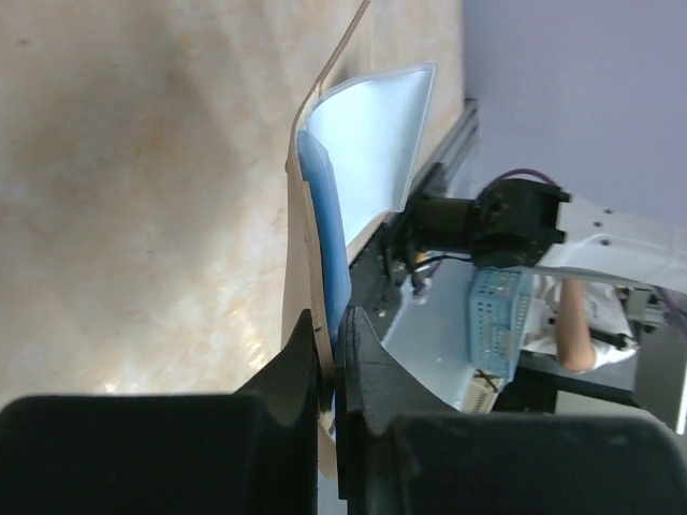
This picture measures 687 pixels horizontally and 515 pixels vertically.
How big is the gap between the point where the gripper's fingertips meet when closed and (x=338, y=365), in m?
0.048

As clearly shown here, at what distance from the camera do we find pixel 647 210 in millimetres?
731

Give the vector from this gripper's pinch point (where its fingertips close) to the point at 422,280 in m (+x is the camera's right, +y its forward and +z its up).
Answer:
(0.100, 0.431, -0.009)

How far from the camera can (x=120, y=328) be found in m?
0.209

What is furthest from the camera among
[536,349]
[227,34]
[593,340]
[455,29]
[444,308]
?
[536,349]

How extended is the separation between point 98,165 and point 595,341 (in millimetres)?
1468

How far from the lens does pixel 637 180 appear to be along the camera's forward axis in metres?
0.712

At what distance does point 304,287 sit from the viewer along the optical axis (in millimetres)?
127

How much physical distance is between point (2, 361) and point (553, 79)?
736 mm

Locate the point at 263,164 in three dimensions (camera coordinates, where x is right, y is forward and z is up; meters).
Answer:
(-0.050, 0.288, 0.058)

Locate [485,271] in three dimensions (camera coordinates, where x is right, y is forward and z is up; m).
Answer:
(0.271, 0.889, -0.028)

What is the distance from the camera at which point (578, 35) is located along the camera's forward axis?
63.6cm

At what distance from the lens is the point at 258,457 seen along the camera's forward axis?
32mm

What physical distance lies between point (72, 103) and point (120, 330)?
0.099 metres

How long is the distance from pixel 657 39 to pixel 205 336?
26.62 inches

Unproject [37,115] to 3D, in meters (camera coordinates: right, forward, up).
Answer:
(-0.111, 0.165, 0.052)

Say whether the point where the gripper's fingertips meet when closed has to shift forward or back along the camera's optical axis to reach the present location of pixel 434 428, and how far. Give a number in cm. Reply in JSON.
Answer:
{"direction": "back", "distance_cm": 11.6}

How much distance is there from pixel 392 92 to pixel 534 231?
1.068ft

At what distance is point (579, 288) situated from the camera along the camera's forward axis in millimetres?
1357

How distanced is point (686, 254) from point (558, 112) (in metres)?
0.351

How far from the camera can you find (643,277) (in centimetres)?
45.2

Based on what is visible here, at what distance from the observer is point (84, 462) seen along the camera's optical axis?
0.031m

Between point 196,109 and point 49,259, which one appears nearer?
point 49,259

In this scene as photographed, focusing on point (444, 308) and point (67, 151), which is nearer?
point (67, 151)

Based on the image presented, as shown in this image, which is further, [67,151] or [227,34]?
[227,34]

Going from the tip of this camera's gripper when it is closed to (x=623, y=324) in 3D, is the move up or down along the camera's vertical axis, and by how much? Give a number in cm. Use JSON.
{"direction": "down", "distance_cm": 17.1}

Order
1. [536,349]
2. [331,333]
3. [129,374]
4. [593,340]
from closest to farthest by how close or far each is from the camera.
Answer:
[331,333]
[129,374]
[593,340]
[536,349]
